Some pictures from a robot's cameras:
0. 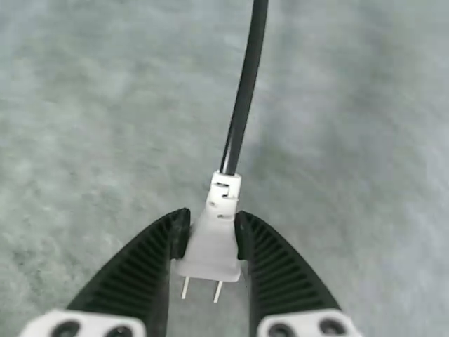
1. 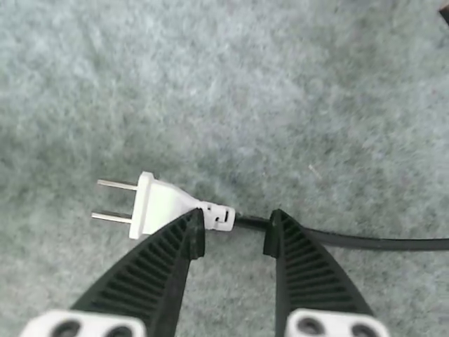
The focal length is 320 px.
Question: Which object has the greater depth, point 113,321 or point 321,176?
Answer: Point 321,176

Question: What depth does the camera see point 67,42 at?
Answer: 12.2 centimeters

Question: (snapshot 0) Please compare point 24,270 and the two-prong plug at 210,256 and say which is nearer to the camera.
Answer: The two-prong plug at 210,256

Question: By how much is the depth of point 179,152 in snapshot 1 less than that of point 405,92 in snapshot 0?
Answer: 4.2 centimeters

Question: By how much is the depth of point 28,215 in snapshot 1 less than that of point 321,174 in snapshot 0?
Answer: 4.7 centimeters

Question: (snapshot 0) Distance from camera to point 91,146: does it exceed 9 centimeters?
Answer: Yes

